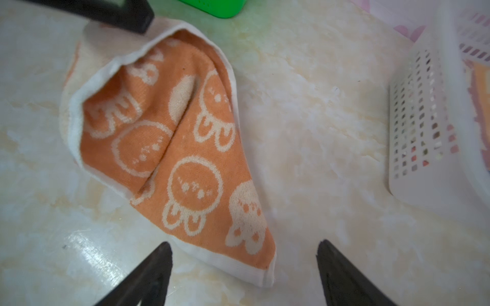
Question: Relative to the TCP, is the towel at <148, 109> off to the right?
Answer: no

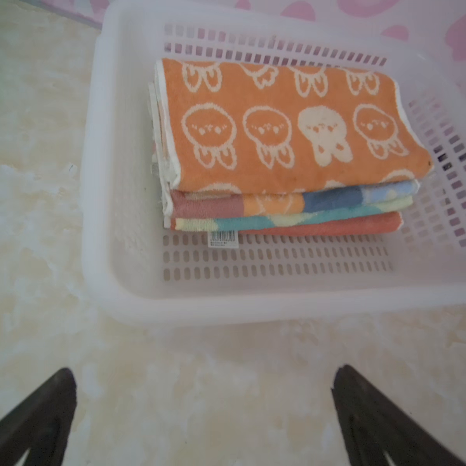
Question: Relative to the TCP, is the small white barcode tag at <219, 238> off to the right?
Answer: yes

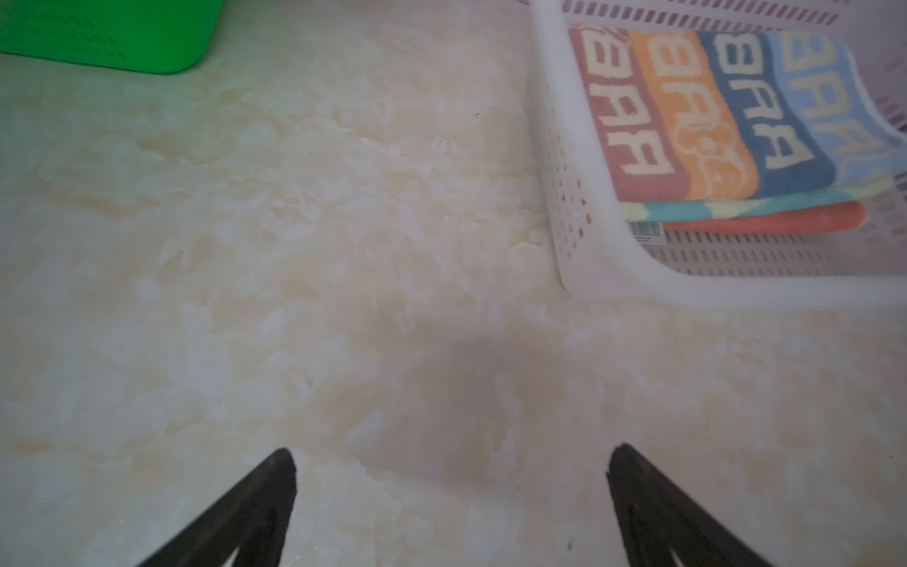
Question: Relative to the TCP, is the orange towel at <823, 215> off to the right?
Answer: yes

